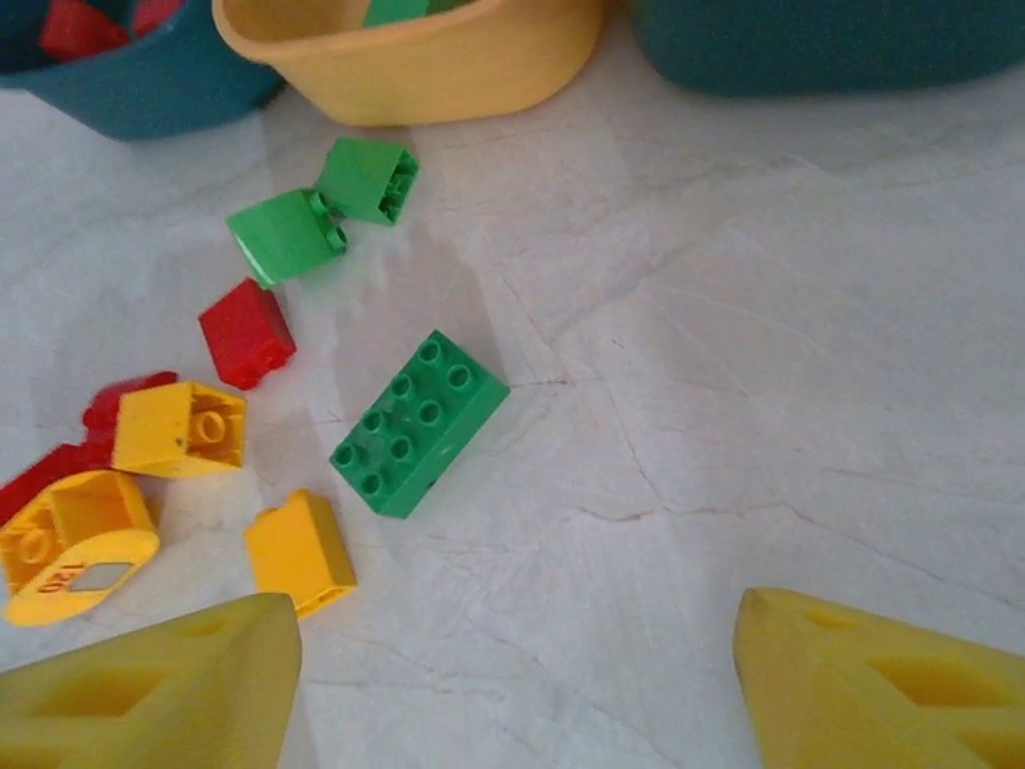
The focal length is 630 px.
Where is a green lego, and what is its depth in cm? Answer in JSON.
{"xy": [442, 393], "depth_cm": 22.2}
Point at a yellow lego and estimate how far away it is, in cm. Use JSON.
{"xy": [183, 428], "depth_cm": 24.5}
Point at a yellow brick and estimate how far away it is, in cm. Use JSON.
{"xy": [84, 535], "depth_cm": 24.2}
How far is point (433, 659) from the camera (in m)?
0.217
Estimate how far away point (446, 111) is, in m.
0.265
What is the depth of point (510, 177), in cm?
26.2
